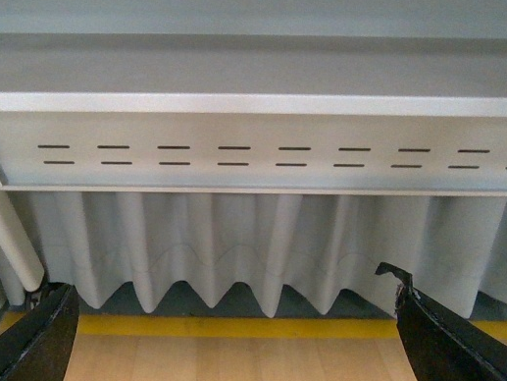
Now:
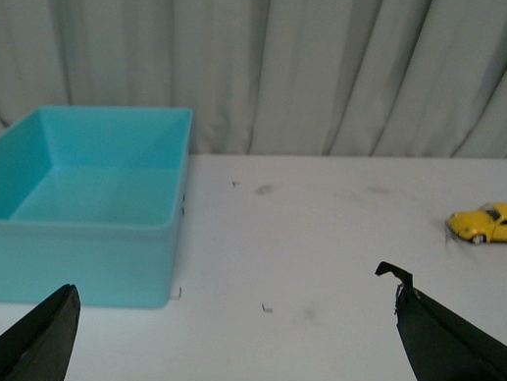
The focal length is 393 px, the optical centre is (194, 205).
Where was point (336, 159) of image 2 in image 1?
hidden
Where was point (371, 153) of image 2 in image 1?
hidden
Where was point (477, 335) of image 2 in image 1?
on the gripper
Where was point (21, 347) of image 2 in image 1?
on the gripper
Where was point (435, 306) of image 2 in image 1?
on the gripper
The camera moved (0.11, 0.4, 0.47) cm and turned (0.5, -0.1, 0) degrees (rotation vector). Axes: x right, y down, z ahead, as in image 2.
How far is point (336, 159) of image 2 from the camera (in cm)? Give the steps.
Same point in image 1: hidden, so can't triangulate
Estimated depth ≈ 73.0 cm
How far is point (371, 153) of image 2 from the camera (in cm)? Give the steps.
Same point in image 1: hidden, so can't triangulate
Estimated depth ≈ 67.7 cm
